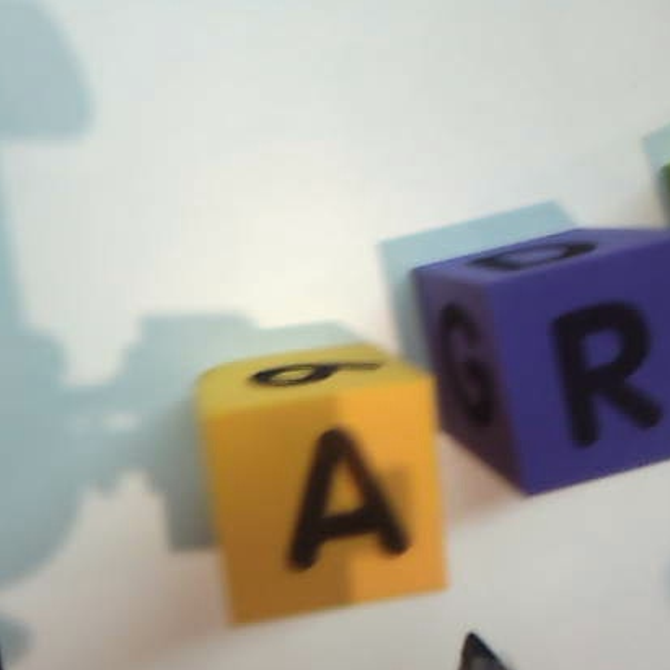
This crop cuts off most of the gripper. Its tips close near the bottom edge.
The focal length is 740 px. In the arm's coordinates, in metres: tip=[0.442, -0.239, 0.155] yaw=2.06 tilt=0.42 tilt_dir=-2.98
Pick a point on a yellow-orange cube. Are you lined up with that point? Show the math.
Yellow-orange cube: pixel (315, 436)
Going straight down, the gripper lands at: (214, 515)
Gap right in the image ≈ 0.020 m
Gap up in the image ≈ 0.016 m
Image right, in the arm's axes = (cos(yaw), sin(yaw)) = (cos(2.06), sin(2.06)) = (-0.470, 0.883)
Image up, in the arm's axes = (-sin(yaw), cos(yaw)) = (-0.883, -0.470)
Move = gap right × image right + gap up × image up = 0.020 × (-0.470, 0.883) + 0.016 × (-0.883, -0.470) = (-0.024, 0.010) m
New position = tip + move = (0.442, -0.239) + (-0.024, 0.010) = (0.418, -0.229) m
Length of the move = √((-0.024)² + 0.010²) = 0.026 m
Lined up (within 0.02 m)? 0.026 ≥ 0.02, so no
